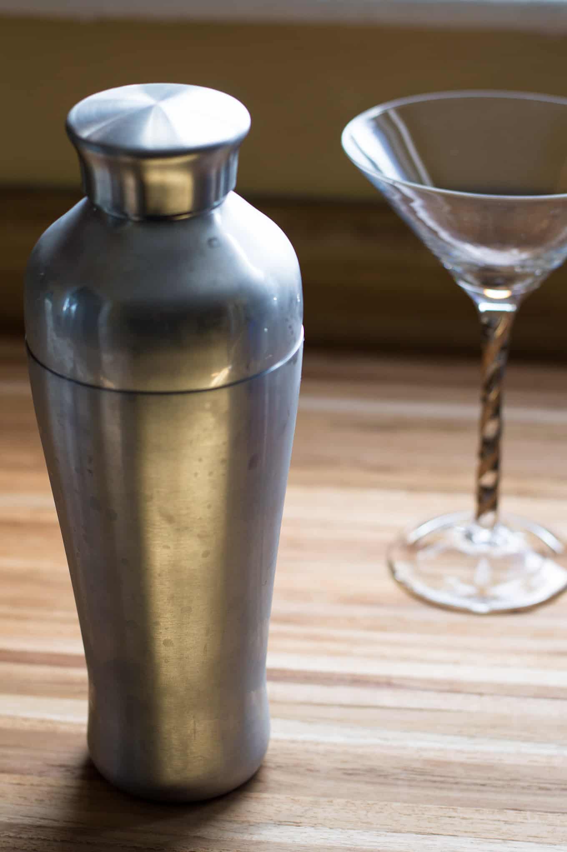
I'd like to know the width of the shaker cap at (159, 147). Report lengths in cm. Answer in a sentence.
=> The estimated width of the shaker cap at (159, 147) is 4.6 cm.
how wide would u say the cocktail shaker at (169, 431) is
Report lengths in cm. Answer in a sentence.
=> The width across the cocktail shaker at (169, 431) works out to 7.4 cm.
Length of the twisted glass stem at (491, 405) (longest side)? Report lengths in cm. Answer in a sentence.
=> End to end, the twisted glass stem at (491, 405) spans about 9.5 cm.
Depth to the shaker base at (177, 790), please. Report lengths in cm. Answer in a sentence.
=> The distance from the camera to the shaker base at (177, 790) is 55.3 cm.
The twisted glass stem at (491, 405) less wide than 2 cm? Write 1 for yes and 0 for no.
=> 1
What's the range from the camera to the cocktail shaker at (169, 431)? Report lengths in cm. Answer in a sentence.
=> From the viewpoint of this photo, the cocktail shaker at (169, 431) is 46.8 cm away.
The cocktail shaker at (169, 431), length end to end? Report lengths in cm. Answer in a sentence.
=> The real-world length of the cocktail shaker at (169, 431) comes to approximately 21.2 cm.
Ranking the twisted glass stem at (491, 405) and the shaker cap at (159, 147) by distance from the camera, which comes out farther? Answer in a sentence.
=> Comparing how far the twisted glass stem at (491, 405) and the shaker cap at (159, 147) are from the camera, the farther is the twisted glass stem.
